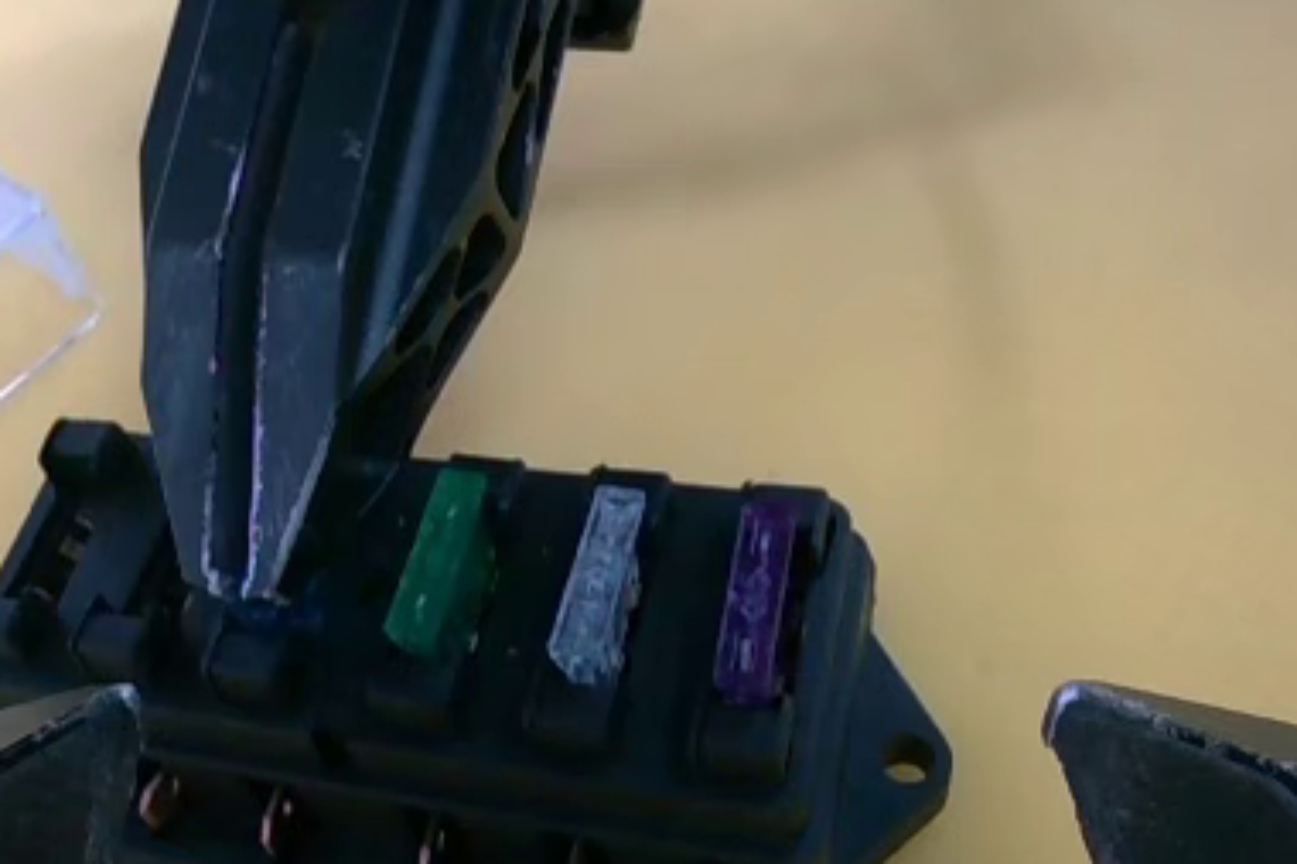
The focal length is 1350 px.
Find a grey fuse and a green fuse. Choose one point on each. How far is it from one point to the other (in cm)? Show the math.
Grey fuse: at (599, 575), depth: about 13.4 cm
Green fuse: at (445, 561), depth: about 13.5 cm
Gap across the image: about 1.5 cm
Depth gap = 13.5 - 13.4 = 0.1 cm
Straight-line distance = sqrt(gap across the image^2 + depth gap^2) = sqrt(1.5^2 + 0.1^2) = 1.5 cm
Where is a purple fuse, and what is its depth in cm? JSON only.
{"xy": [759, 582], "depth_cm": 13.0}
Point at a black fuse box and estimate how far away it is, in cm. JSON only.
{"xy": [503, 776], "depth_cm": 13.4}
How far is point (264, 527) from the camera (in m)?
0.133
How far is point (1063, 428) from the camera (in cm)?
17.0
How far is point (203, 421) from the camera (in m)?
0.133
